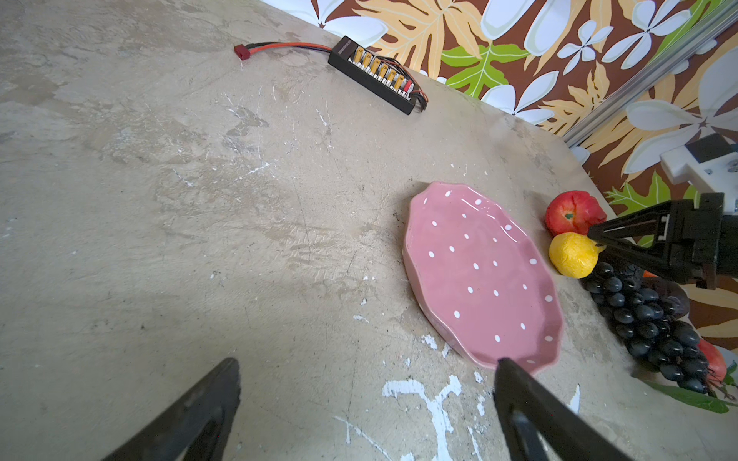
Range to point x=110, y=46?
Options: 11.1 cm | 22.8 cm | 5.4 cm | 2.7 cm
22.8 cm
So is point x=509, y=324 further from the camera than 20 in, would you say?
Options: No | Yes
No
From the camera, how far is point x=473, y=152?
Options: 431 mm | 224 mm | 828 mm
431 mm
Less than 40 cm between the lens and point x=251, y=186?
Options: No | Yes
Yes
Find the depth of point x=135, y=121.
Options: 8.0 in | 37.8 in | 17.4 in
8.0 in
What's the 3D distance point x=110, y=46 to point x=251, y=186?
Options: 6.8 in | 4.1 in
6.8 in
